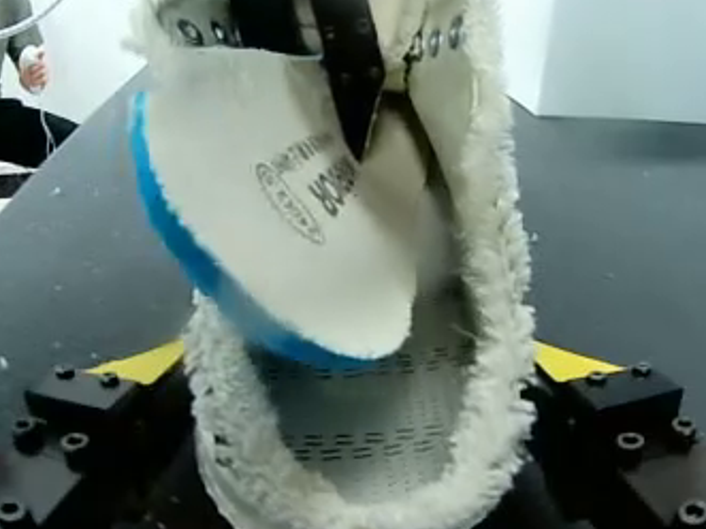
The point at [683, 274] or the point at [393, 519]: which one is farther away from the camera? the point at [683, 274]
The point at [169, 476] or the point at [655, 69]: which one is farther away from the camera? the point at [655, 69]
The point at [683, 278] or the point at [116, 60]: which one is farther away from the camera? the point at [116, 60]
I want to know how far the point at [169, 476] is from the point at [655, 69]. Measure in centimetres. ~44.2 cm
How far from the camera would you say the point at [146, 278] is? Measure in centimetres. ~16.1 cm
